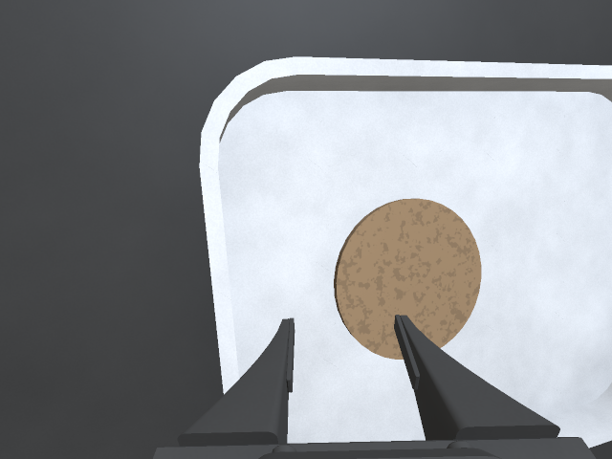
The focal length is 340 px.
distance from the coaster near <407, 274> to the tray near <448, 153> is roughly 7.1 cm
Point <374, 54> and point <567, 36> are 13.1 cm apart.
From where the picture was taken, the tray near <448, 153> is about 19.1 cm away.
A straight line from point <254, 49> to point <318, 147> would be 5.5 cm long.
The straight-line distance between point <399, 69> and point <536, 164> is 11.6 cm.
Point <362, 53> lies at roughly 17.7 cm from the camera.
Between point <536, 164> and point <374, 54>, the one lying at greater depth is point <536, 164>.
